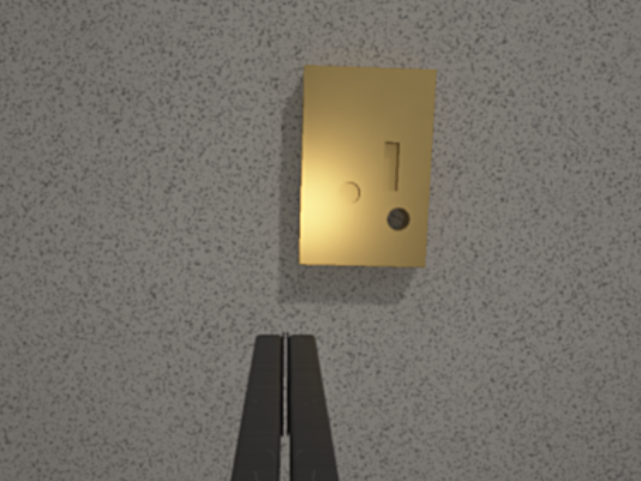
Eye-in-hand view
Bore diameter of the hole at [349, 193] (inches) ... 0.5
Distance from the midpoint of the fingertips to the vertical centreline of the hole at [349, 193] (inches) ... 2.7
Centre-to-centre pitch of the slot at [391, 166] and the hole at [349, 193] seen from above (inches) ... 1.0
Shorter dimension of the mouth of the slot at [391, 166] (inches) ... 0.3
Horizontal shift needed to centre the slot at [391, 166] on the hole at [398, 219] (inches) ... 1.1
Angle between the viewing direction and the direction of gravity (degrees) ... 5
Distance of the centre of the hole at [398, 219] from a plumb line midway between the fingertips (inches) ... 3.0
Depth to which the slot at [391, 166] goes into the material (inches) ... 0.2
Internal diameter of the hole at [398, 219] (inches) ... 0.5
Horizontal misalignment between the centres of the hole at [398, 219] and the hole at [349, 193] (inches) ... 1.2
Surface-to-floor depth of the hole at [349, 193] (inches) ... 0.2
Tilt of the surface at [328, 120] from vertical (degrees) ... 90
